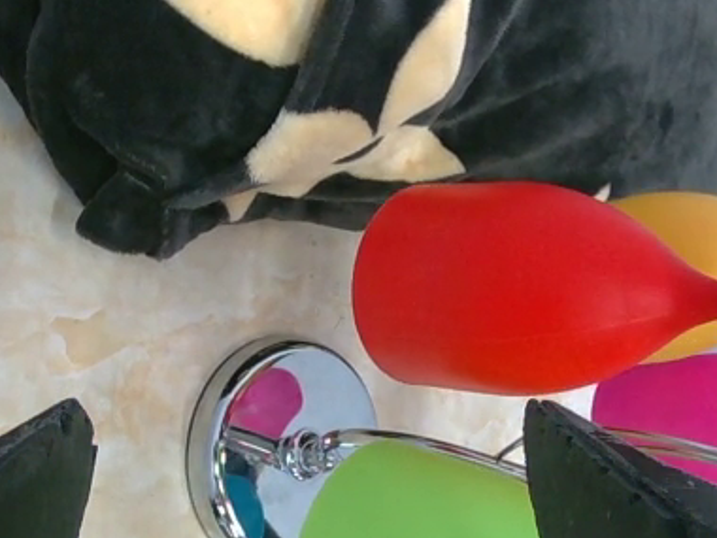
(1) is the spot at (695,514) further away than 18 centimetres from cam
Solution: no
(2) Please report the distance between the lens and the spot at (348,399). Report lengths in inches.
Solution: 19.0 inches
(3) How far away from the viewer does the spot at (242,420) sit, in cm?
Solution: 42.4 centimetres
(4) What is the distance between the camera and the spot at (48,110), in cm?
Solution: 32.3 centimetres
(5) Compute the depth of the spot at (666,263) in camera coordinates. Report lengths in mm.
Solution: 227 millimetres
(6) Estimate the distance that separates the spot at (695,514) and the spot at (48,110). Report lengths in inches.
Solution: 12.2 inches
